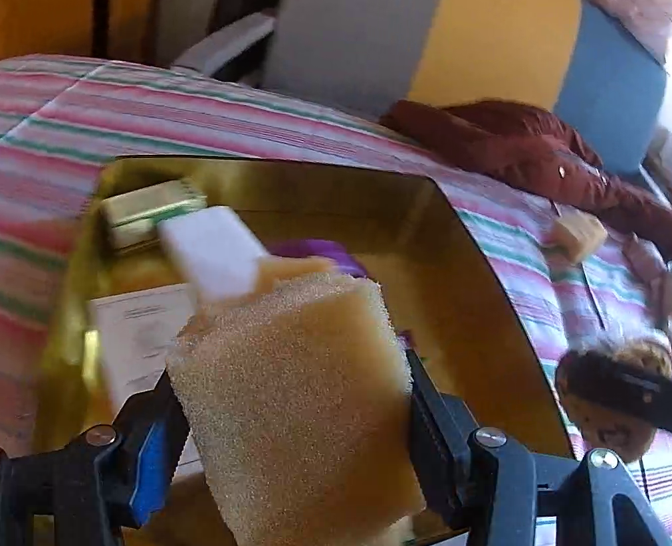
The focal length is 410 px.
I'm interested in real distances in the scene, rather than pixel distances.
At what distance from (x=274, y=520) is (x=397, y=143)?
475mm

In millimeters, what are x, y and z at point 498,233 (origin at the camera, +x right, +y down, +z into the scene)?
(177, -40, 418)

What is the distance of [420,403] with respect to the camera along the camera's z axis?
3.80 inches

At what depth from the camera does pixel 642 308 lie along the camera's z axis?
1.397ft

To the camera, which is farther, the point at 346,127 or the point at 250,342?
the point at 346,127

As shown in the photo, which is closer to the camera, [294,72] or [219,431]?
[219,431]

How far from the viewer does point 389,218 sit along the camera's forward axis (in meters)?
0.377

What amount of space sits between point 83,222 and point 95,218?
0.077ft

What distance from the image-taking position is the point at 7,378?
181 mm

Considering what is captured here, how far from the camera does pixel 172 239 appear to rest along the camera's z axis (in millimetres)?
266

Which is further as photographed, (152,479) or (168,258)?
(168,258)

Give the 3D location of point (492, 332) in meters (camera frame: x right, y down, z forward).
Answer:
(0.112, 0.043, 0.276)

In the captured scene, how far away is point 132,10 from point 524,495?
1.369 metres

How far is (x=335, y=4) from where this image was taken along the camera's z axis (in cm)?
84.9

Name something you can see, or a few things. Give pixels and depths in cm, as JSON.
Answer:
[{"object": "paper card", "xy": [144, 335], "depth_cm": 17.4}, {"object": "white block", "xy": [217, 259], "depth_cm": 26.4}, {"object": "small tin", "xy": [151, 209], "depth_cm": 26.9}, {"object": "gold tray", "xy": [476, 262], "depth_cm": 29.7}, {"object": "tan sponge block", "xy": [297, 415], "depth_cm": 9.3}]

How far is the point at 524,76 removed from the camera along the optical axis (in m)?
0.882

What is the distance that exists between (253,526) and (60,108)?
49.4 cm

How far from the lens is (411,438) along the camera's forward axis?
9.9 cm
